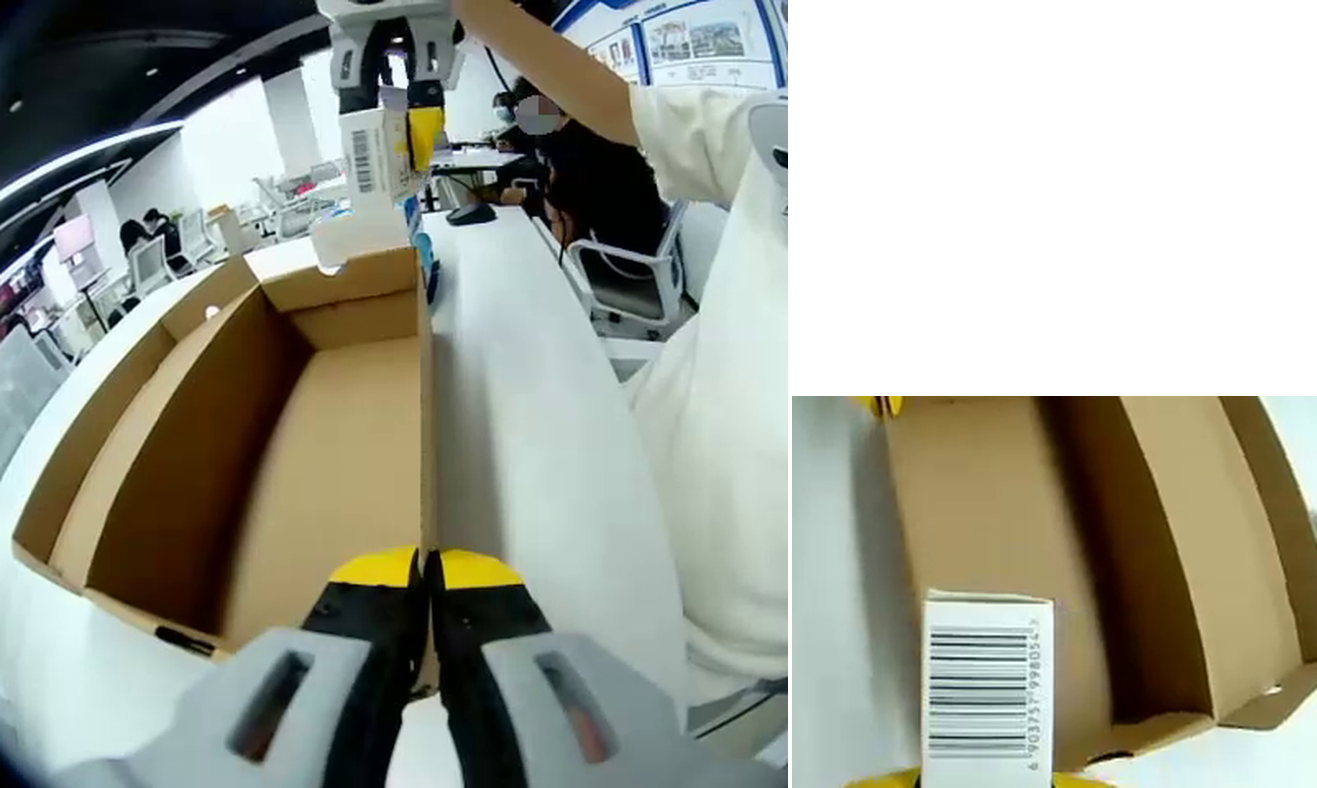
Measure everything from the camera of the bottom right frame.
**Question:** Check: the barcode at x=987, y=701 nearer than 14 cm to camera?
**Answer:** Yes

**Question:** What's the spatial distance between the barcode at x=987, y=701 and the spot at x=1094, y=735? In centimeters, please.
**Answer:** 21 cm

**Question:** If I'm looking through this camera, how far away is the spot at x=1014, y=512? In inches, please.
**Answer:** 12 in

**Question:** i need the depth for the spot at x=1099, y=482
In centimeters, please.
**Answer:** 31 cm

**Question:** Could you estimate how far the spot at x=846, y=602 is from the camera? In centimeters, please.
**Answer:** 26 cm

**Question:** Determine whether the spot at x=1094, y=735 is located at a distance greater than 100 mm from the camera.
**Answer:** Yes

